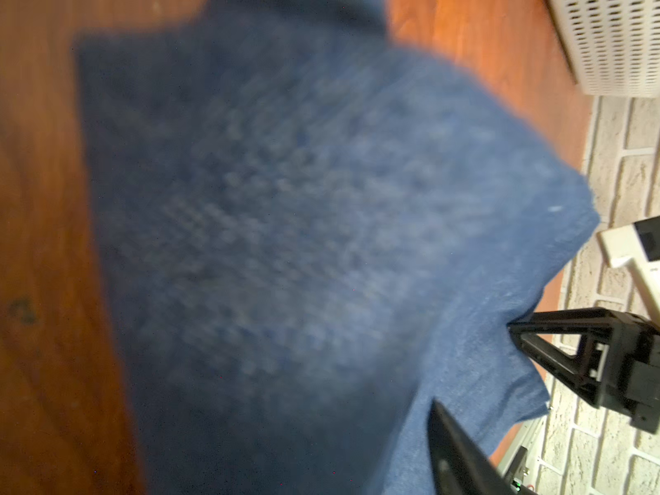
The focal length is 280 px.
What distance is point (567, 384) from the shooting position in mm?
220

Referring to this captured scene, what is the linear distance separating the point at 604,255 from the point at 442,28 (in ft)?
0.701

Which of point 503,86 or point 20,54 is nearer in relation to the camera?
point 20,54

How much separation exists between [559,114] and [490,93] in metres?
0.230

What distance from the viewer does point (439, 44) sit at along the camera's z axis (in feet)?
0.465

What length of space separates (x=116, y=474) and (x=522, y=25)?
13.40 inches

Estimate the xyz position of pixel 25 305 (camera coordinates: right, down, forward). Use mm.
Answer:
(-61, 11, 58)

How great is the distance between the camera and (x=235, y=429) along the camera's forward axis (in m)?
0.087

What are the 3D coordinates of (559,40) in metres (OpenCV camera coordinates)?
(0.257, -0.216, 0.302)

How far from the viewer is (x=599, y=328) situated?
0.699ft

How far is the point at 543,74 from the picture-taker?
272 mm

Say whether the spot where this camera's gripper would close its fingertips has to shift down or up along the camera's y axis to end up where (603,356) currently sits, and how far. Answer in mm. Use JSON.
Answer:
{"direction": "down", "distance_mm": 26}

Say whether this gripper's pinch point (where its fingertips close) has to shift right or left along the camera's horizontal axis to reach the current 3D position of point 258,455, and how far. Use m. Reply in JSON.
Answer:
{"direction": "left", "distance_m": 0.028}

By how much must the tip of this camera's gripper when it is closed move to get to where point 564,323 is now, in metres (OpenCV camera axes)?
(0.204, 0.009, 0.140)

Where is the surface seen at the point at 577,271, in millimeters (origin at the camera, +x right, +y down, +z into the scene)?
(570, 52, 605)

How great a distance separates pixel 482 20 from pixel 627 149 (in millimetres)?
622

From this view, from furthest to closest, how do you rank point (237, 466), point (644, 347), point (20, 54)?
point (644, 347), point (237, 466), point (20, 54)

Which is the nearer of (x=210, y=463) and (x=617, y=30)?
(x=210, y=463)

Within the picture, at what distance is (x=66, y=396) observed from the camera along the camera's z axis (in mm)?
64

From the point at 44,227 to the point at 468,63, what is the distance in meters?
0.204

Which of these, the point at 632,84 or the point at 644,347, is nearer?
the point at 644,347

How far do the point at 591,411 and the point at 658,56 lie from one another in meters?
0.614

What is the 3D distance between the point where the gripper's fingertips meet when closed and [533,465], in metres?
0.849

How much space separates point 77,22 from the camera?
0.057 meters

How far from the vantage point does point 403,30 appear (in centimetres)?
12.0

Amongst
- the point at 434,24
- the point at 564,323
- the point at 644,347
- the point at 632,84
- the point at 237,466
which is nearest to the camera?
the point at 237,466

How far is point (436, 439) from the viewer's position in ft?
0.263
